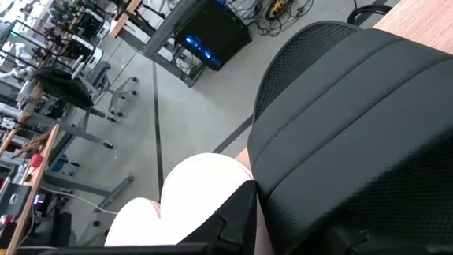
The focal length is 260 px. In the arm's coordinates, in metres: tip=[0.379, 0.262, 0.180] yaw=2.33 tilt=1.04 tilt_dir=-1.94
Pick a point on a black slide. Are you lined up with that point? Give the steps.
Black slide: pixel (366, 150)
Going straight down, the gripper lands at: (273, 189)
Offset right in the image ≈ 0.042 m
Offset up in the image ≈ -0.001 m
Image right, in the arm's axes = (cos(yaw), sin(yaw)) = (cos(2.33), sin(2.33)) = (-0.688, 0.725)
Image up, in the arm's axes = (-sin(yaw), cos(yaw)) = (-0.725, -0.688)
Move = offset right × image right + offset up × image up = 0.042 × (-0.688, 0.725) + (-0.001) × (-0.725, -0.688) = (-0.028, 0.031) m
Goal = tip + move = (0.379, 0.262) + (-0.028, 0.031) = (0.351, 0.293) m
Distance to move = √((-0.028)² + 0.031²) = 0.042 m
Lined up (within 0.02 m)? 0.042 ≥ 0.02, so no
